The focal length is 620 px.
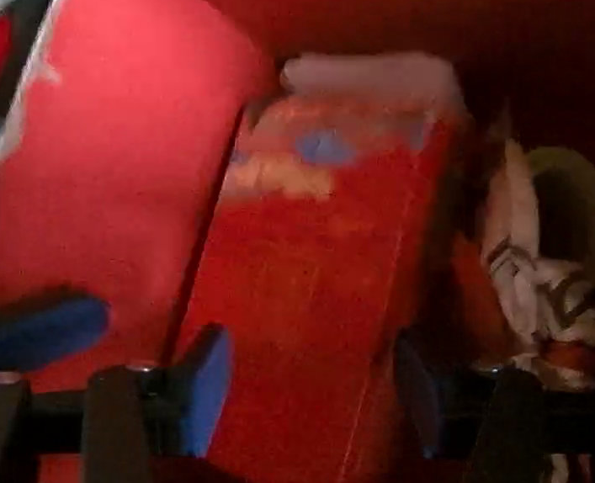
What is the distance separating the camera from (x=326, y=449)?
0.181 m

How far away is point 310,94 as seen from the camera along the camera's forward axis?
0.229 m

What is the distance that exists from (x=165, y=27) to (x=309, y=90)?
0.060 meters

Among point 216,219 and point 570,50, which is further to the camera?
point 216,219

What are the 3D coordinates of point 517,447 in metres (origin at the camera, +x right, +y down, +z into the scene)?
(0.027, 0.026, 0.071)

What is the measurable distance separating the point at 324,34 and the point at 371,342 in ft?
0.340

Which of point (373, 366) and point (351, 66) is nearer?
point (373, 366)

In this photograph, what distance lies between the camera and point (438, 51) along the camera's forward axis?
0.621 ft

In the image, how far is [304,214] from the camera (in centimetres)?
20.8

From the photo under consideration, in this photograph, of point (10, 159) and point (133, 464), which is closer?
point (133, 464)

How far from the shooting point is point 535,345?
0.149 metres

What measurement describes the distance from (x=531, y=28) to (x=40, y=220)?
0.502 feet

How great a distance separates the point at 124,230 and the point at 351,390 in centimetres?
9.2

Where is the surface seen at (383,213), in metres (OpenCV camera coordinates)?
(0.026, -0.008, 0.191)

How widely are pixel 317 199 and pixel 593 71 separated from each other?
0.097 m

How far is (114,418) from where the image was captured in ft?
0.261

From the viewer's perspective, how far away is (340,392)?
0.183 meters

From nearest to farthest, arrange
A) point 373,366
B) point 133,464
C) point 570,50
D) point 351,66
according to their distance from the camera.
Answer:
point 133,464, point 570,50, point 373,366, point 351,66

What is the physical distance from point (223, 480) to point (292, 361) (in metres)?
0.049

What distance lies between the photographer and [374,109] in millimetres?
204

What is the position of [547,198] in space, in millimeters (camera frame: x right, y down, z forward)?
(72, -12, 172)

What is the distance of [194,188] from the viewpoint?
0.751ft

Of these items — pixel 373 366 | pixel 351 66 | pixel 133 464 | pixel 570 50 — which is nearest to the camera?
pixel 133 464
